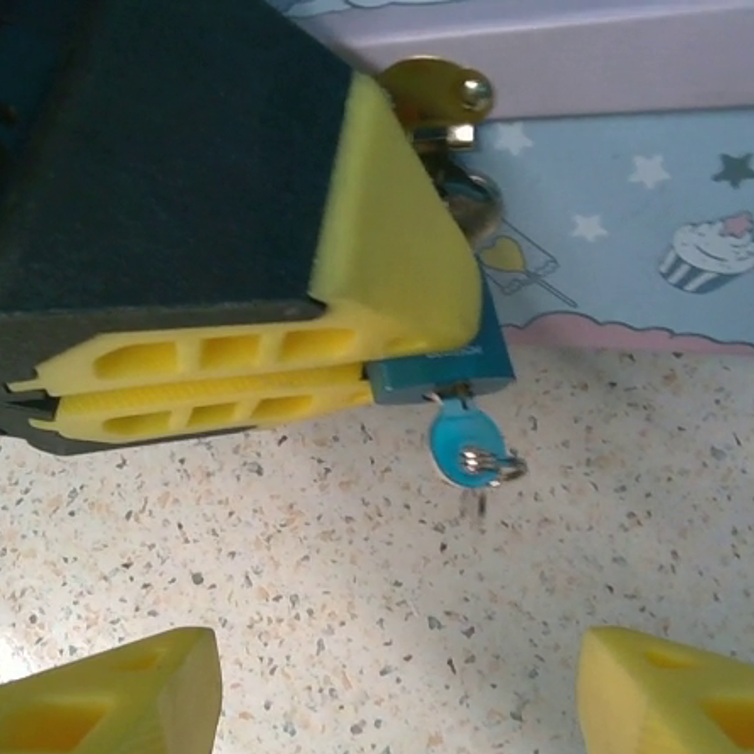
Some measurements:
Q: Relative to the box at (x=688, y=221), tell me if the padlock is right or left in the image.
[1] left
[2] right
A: [1] left
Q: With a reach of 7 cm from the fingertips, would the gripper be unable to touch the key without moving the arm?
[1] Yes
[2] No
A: [2] No
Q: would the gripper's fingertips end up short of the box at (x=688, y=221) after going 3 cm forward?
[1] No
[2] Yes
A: [2] Yes
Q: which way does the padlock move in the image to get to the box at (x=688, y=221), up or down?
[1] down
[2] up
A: [2] up
